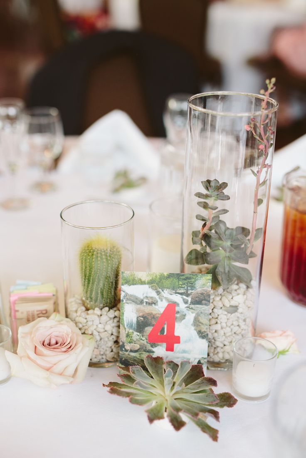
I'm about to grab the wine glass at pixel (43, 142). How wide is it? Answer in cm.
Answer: 7.2 cm.
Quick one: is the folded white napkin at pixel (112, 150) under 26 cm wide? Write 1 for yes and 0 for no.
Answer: 1
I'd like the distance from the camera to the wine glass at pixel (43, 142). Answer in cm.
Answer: 155.7 cm.
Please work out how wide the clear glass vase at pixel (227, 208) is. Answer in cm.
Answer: 9.8 cm.
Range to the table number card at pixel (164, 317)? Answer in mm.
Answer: 930 mm.
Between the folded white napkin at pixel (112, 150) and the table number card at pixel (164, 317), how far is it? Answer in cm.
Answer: 77.8 cm.
